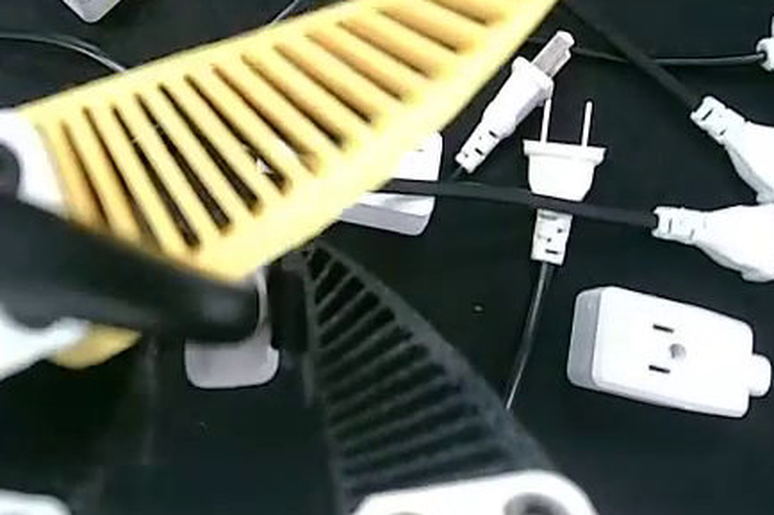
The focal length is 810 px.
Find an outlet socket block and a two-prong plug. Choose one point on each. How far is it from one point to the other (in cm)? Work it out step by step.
Outlet socket block: pixel (660, 350), depth ≈ 23.9 cm
Two-prong plug: pixel (553, 154), depth ≈ 26.1 cm
Gap in the image plane ≈ 6.2 cm
Depth gap = 26.1 − 23.9 = 2.2 cm
Straight-line distance = √(gap in the image plane² + depth gap²) = √(6.2² + 2.2²) = 6.6 cm
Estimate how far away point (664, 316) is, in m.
0.242
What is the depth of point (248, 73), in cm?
7.2
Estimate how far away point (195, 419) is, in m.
0.248
